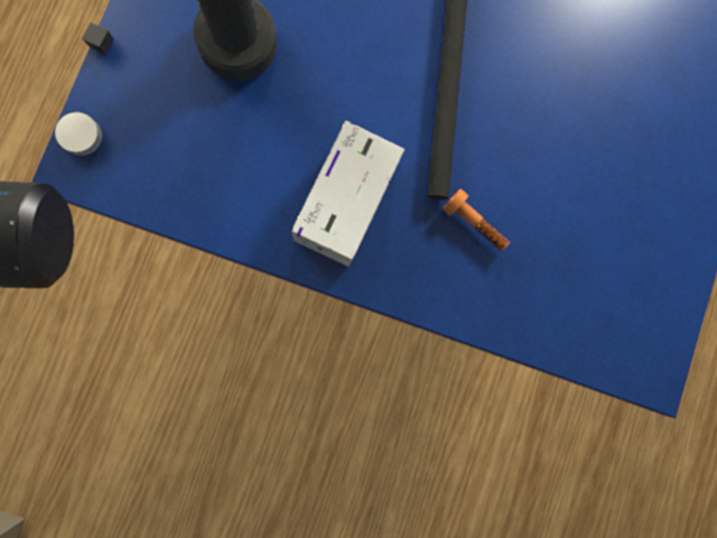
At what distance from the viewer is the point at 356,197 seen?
1.960ft

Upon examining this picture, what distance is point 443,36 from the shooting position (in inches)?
26.74

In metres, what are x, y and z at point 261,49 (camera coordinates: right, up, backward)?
(-0.104, 0.237, -0.642)

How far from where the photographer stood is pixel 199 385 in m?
1.545

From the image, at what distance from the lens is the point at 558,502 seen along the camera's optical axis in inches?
62.15

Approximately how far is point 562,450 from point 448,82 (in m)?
1.251

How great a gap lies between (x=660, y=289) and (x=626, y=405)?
1068 mm

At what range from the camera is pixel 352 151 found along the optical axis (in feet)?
1.973

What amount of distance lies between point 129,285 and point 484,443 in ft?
3.373

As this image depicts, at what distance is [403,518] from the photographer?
1.549m

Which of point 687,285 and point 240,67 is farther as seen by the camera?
point 687,285

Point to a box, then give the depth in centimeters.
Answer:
(346, 193), 59.7 centimeters

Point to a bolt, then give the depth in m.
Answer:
(474, 220), 0.654 m

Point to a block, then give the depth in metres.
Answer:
[98,38], 0.646 metres

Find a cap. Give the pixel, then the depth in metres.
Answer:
(78, 133), 0.641 metres

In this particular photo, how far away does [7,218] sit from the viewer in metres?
0.277

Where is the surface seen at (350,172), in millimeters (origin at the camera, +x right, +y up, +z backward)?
(-8, 98, -599)

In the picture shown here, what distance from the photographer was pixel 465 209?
0.654 m

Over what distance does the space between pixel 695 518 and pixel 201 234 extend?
5.319 ft
